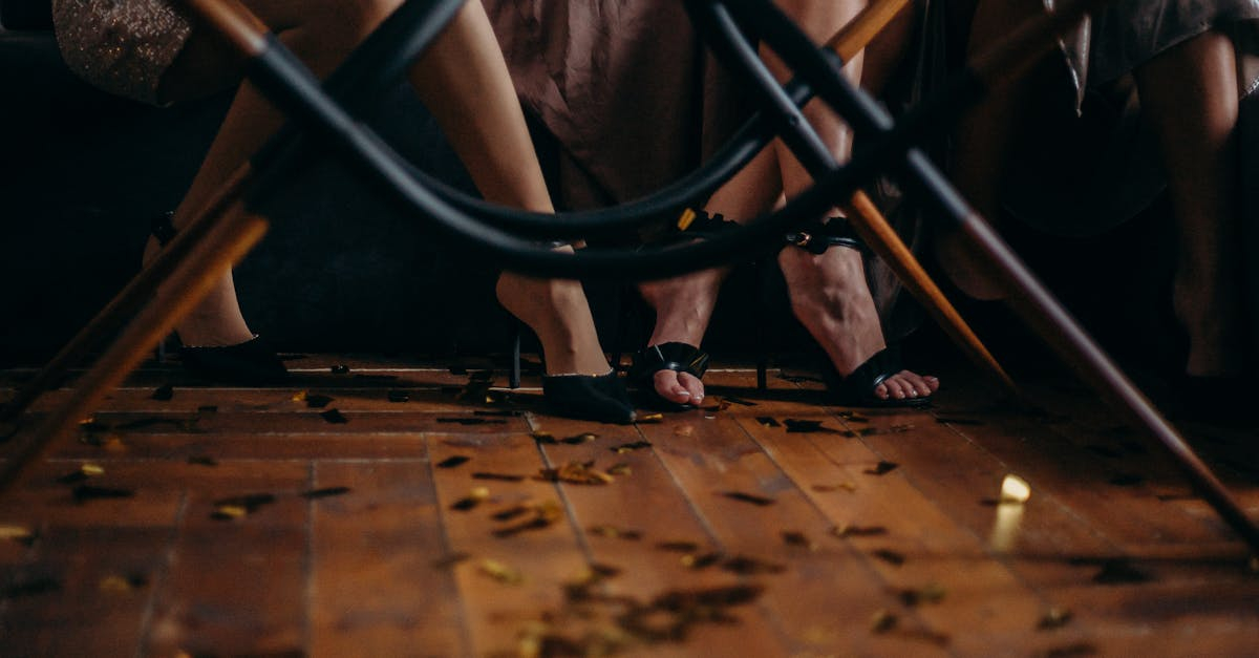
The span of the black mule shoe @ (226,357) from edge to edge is 0.3 ft.
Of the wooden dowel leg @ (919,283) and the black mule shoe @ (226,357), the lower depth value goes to the wooden dowel leg.
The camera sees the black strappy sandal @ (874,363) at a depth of 6.4 ft.
